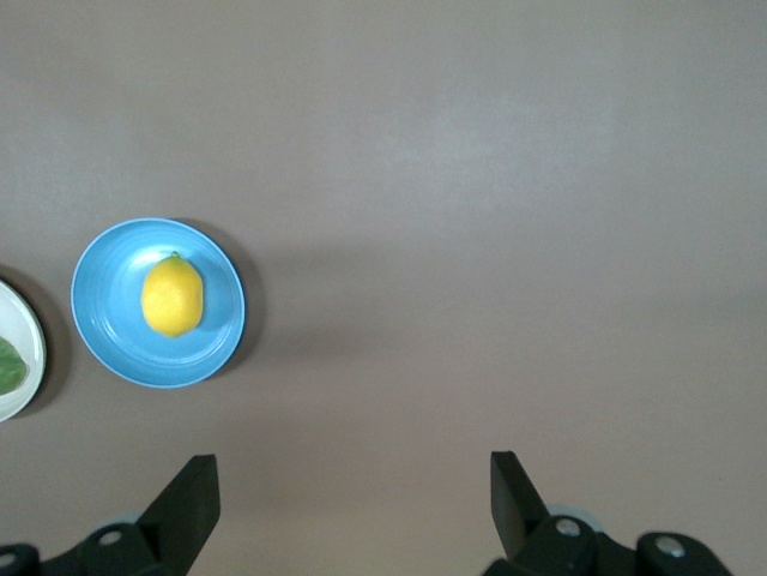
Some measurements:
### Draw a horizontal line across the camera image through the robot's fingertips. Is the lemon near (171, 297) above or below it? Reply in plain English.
The lemon near (171, 297) appears above the robot's fingertips in the camera image.

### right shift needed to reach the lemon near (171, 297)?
no

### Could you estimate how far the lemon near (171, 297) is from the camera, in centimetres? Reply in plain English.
Judging by eye, the lemon near (171, 297) is 48.6 centimetres from the camera.

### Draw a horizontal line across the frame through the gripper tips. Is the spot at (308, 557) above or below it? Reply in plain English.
The spot at (308, 557) appears below the gripper tips in the frame.

